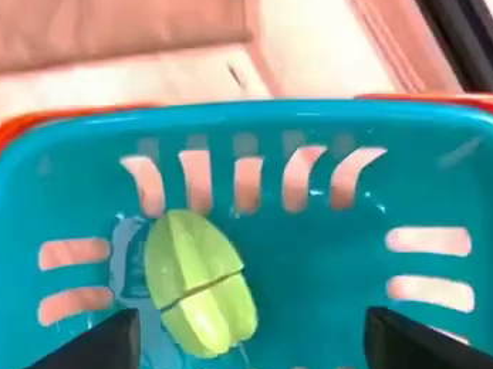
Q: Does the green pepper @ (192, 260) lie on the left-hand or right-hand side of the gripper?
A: left
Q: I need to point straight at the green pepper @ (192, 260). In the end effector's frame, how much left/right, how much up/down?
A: left by 2.2 centimeters, down by 2.6 centimeters
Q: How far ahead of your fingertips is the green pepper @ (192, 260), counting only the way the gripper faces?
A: roughly 10.5 centimeters
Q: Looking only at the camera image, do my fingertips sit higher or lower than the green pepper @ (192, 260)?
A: lower
